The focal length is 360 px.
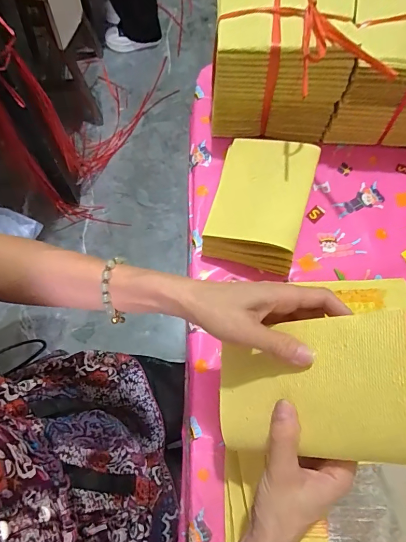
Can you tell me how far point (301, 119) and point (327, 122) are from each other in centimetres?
3.8

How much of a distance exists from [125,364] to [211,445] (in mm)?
236

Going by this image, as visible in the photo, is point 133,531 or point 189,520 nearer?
point 189,520

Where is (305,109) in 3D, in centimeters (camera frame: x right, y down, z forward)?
(13.8, -20.9, 51.9)

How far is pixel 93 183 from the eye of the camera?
1.41 metres

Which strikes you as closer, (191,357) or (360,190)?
(191,357)

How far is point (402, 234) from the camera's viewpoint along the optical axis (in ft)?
1.70

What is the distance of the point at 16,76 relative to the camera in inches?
38.32

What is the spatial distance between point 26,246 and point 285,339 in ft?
0.82

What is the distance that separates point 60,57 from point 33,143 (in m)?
0.73

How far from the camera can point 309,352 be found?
0.27 meters

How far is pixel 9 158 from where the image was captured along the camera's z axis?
122.0cm

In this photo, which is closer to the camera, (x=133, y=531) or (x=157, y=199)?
(x=133, y=531)

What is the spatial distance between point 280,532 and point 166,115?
61.02 inches

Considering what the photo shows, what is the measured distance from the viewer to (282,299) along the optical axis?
291mm

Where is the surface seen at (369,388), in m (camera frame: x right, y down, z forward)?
(0.117, 0.084, 0.244)

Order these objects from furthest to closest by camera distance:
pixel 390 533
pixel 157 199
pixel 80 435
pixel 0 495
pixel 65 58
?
pixel 65 58 → pixel 157 199 → pixel 80 435 → pixel 390 533 → pixel 0 495

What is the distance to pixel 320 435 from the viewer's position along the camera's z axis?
0.26 meters

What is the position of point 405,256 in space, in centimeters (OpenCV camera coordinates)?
(28.1, -1.5, 50.6)

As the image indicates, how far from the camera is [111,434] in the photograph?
477 millimetres

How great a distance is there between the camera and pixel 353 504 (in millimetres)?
353

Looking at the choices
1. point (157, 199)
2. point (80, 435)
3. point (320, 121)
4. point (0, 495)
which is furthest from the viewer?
point (157, 199)

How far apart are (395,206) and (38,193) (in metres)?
1.14
